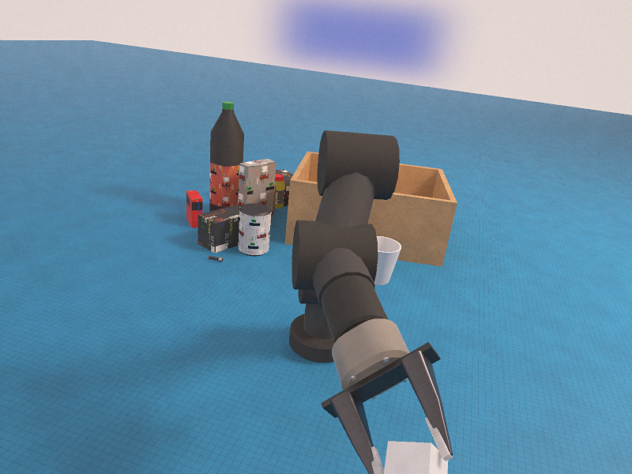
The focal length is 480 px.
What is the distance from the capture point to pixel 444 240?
46.20 inches

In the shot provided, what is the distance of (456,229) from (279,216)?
531 mm

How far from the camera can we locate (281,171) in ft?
5.187

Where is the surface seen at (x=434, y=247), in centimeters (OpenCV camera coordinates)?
(29.3, 2.6, 118.4)

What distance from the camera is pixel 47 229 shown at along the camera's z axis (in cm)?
116.4

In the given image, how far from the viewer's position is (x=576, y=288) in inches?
45.94

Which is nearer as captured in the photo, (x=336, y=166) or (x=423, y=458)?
(x=423, y=458)

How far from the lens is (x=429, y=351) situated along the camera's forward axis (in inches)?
16.60

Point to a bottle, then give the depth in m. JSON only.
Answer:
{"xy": [225, 159], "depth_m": 1.257}

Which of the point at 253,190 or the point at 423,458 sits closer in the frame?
the point at 423,458

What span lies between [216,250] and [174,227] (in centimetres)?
18.1

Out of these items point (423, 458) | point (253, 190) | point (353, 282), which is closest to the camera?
point (423, 458)

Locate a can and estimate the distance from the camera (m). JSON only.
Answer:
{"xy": [254, 229], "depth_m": 1.115}

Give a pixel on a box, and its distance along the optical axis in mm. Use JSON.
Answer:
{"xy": [219, 228], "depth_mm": 1124}

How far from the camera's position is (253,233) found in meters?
1.119

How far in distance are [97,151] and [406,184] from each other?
1.159 m

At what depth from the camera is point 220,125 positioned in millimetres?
1237

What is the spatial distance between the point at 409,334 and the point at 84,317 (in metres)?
0.596

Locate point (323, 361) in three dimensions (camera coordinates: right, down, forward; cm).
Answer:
(1.3, 20.9, 80.9)

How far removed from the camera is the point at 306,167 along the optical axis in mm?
1359
